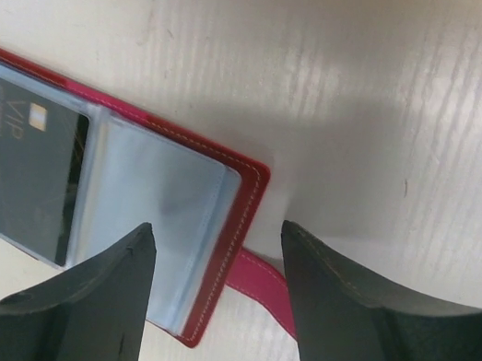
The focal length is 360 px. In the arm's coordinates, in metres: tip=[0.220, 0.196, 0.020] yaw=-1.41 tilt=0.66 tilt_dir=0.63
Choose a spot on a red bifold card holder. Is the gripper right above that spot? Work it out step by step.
Red bifold card holder: pixel (69, 167)
Spot straight below the gripper: (225, 223)
Error right in the image ≈ -0.076 m
Error up in the image ≈ 0.020 m
Image right, in the arm's axes = (cos(yaw), sin(yaw)) = (cos(-1.41), sin(-1.41)) = (0.160, -0.987)
Image up, in the arm's axes = (-sin(yaw), cos(yaw)) = (0.987, 0.160)
Move = error right × image right + error up × image up = -0.076 × (0.160, -0.987) + 0.020 × (0.987, 0.160) = (0.008, 0.078) m
New position = tip + move = (0.220, 0.196) + (0.008, 0.078) = (0.228, 0.274) m
Distance to move = √(0.008² + 0.078²) = 0.078 m
Lined up (within 0.02 m)? 0.078 ≥ 0.02, so no
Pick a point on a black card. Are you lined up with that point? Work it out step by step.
Black card: pixel (39, 141)
Spot straight below the gripper: (225, 223)
Error right in the image ≈ -0.091 m
Error up in the image ≈ 0.032 m
Image right, in the arm's axes = (cos(yaw), sin(yaw)) = (cos(-1.41), sin(-1.41)) = (0.160, -0.987)
Image up, in the arm's axes = (-sin(yaw), cos(yaw)) = (0.987, 0.160)
Move = error right × image right + error up × image up = -0.091 × (0.160, -0.987) + 0.032 × (0.987, 0.160) = (0.017, 0.095) m
New position = tip + move = (0.220, 0.196) + (0.017, 0.095) = (0.237, 0.291) m
Distance to move = √(0.017² + 0.095²) = 0.097 m
Lined up (within 0.02 m)? 0.097 ≥ 0.02, so no
